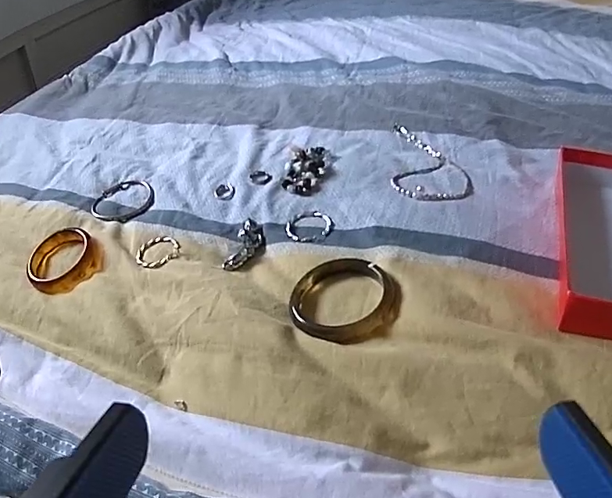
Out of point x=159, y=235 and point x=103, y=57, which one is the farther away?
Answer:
Point x=103, y=57.
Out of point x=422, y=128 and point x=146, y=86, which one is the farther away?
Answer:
Point x=146, y=86.
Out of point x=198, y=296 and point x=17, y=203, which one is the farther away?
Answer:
Point x=17, y=203.
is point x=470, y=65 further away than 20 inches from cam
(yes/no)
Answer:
Yes
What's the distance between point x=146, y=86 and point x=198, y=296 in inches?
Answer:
Close to 22.0 inches.
